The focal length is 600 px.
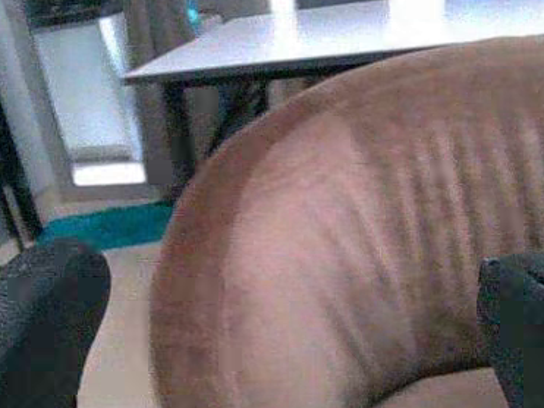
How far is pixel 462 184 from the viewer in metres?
0.714

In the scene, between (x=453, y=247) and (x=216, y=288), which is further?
(x=453, y=247)

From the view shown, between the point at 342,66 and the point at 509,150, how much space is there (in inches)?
11.93

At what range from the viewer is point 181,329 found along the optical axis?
1.773 feet

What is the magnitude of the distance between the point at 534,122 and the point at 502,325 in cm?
69.1

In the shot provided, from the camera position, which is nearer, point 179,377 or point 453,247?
point 179,377

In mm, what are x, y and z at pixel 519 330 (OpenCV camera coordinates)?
(37, 19, 89)

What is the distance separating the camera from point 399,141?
0.718 m

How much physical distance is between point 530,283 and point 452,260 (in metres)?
0.653

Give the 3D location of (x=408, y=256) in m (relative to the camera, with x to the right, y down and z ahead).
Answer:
(0.161, 0.062, 0.708)

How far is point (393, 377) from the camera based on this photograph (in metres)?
0.724

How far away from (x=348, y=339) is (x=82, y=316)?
0.602 metres

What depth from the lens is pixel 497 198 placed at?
712 millimetres

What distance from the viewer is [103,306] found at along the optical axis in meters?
0.094

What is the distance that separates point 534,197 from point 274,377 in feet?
1.243

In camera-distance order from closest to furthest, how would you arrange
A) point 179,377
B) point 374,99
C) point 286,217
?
point 179,377
point 286,217
point 374,99

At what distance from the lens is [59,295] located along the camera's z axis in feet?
0.255

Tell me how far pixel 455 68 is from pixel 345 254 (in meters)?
0.281

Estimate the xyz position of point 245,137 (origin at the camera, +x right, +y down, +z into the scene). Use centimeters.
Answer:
(-3.1, -7.8, 71.4)

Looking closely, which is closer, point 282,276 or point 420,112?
point 282,276

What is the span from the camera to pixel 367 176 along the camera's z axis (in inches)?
27.62

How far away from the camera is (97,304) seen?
0.091 metres

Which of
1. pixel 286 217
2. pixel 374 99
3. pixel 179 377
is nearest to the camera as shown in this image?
pixel 179 377
